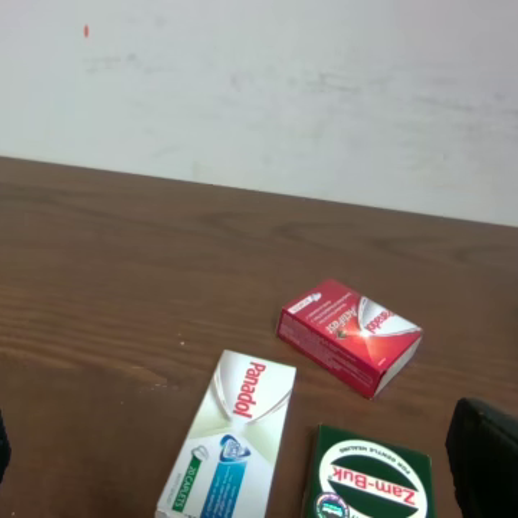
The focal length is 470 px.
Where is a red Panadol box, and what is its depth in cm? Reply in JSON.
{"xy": [346, 331], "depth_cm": 34.2}
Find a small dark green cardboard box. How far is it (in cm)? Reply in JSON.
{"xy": [367, 474], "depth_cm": 25.0}
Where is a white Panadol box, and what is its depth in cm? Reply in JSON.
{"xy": [217, 488], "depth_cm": 23.1}
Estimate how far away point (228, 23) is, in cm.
51.0
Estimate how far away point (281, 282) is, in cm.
44.0
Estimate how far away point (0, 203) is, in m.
0.51
